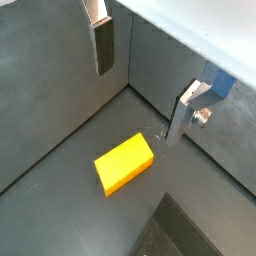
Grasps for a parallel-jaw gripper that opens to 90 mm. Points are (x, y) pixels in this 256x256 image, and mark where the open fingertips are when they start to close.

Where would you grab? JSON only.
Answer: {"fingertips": [[116, 144], [133, 191]]}

